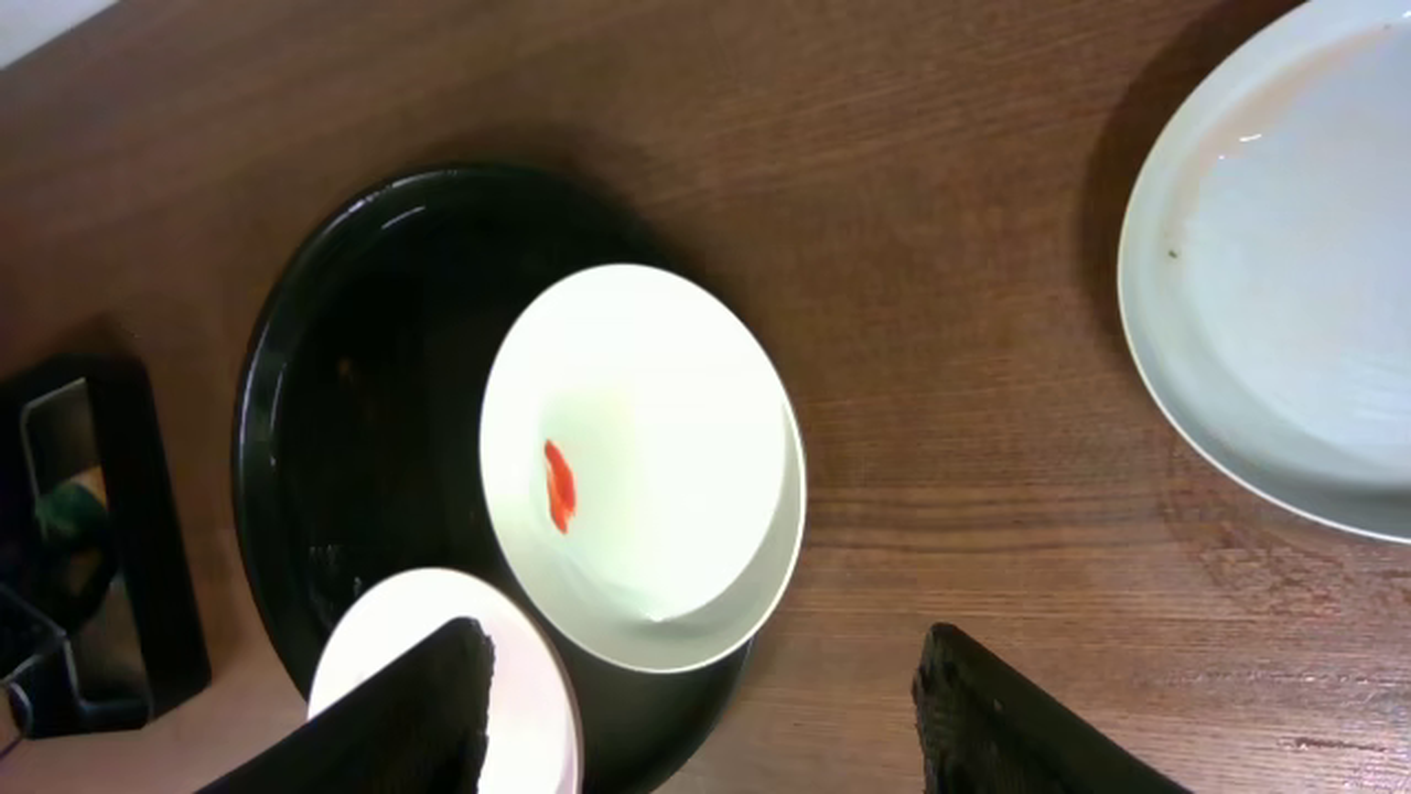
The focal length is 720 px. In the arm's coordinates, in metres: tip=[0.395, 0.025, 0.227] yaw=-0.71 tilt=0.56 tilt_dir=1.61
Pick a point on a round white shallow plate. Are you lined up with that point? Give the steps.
Round white shallow plate: at (1266, 230)
Spot straight below the gripper: (913, 460)
Gap right in the picture: about 0.122 m
Gap up in the picture: about 0.091 m
Picture right, in the arm's axes = (cos(yaw), sin(yaw)) = (cos(-0.71), sin(-0.71)) = (0.758, -0.652)
Picture up, in the arm's axes = (-sin(yaw), cos(yaw)) = (0.652, 0.758)
Move = gap right * picture right + gap up * picture up = 0.122 * (0.758, -0.652) + 0.091 * (0.652, 0.758) = (0.152, -0.011) m
New position = tip + move = (0.395, 0.025) + (0.152, -0.011) = (0.547, 0.014) m
Distance to move = sqrt(0.152^2 + (-0.011)^2) = 0.152 m
Lined up (within 0.02 m)? 0.152 >= 0.02, so no
